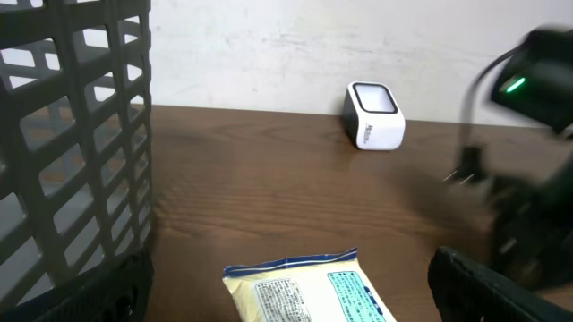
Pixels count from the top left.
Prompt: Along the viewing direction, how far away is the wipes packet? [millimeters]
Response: Depth: 273 mm.

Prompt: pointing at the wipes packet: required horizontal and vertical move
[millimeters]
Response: 17 mm to the right and 156 mm down, then it's aligned.

